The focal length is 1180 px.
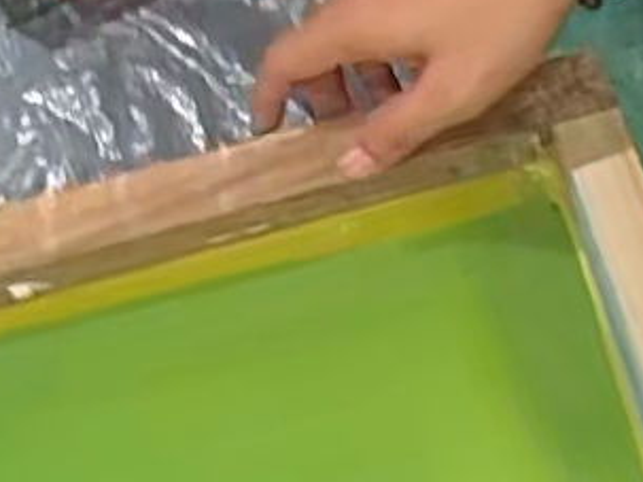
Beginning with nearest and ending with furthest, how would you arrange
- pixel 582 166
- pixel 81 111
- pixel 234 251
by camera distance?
pixel 582 166 < pixel 234 251 < pixel 81 111

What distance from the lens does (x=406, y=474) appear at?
1.619ft

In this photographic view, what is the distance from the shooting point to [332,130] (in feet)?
1.641

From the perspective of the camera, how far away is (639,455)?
48.6 centimetres

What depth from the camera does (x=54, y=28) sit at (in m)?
0.636

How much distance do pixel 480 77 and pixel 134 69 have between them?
0.245 m

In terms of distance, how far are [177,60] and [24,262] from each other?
6.23 inches

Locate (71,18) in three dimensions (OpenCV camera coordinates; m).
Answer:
(-0.136, -0.121, 0.634)

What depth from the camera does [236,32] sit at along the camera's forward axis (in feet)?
2.048

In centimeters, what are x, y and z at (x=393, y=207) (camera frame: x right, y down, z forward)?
(3.3, -1.6, 53.6)

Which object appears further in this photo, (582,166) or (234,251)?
(234,251)

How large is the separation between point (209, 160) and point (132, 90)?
0.430 feet

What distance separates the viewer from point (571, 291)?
1.681ft

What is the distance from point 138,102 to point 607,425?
291 mm

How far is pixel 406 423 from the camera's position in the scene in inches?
19.62

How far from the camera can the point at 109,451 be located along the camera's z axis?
0.515 metres

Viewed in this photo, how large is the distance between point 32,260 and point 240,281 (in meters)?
0.092

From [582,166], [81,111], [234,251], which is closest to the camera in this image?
[582,166]

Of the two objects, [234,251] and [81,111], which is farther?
[81,111]

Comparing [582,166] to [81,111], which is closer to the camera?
[582,166]

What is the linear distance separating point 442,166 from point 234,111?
0.145 meters

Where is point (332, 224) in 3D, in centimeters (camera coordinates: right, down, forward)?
(0.5, -0.8, 53.7)

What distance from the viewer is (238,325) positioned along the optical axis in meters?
0.527
